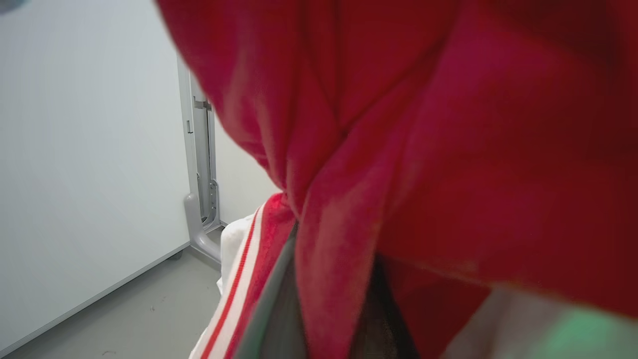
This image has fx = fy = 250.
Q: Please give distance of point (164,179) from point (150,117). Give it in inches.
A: 6.3
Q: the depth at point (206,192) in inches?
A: 29.9
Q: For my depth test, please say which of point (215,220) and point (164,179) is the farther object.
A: point (215,220)
